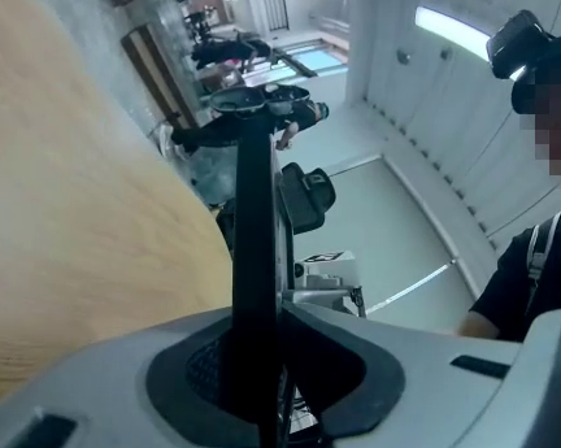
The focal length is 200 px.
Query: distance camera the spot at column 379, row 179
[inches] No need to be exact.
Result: ~105in
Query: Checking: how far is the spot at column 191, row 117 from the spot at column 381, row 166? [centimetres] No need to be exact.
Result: ~276cm
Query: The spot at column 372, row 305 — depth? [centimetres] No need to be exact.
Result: ~206cm
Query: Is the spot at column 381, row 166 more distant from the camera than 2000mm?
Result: Yes
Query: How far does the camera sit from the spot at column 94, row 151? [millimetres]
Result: ~197mm
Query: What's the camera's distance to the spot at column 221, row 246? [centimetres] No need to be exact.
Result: ~73cm
